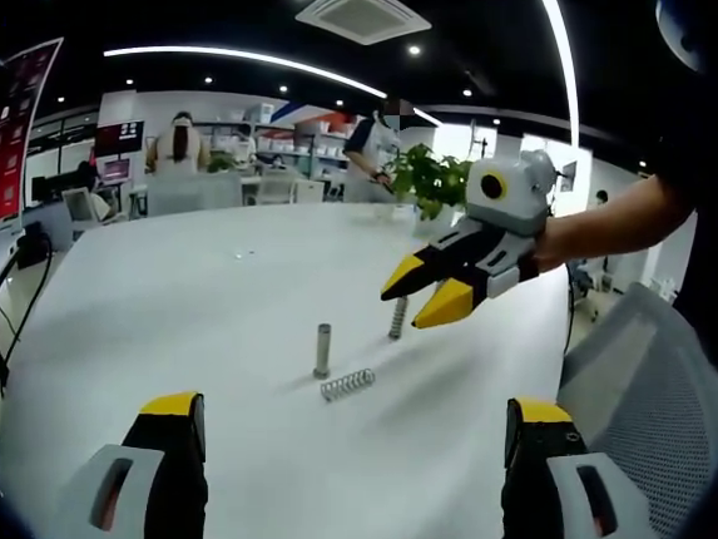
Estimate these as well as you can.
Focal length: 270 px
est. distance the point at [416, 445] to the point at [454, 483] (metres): 0.05
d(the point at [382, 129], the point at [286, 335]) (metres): 1.61
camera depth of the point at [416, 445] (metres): 0.17
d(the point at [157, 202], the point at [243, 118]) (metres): 4.63
